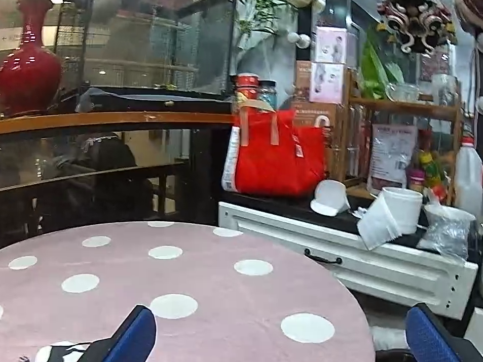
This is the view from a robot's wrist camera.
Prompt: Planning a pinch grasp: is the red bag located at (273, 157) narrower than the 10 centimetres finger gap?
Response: No.

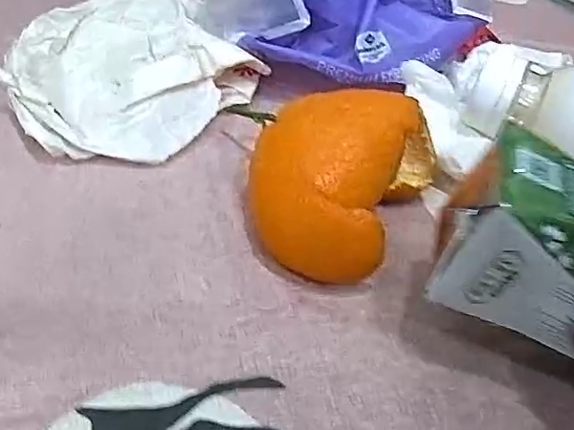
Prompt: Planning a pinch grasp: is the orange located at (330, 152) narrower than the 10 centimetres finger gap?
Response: Yes.

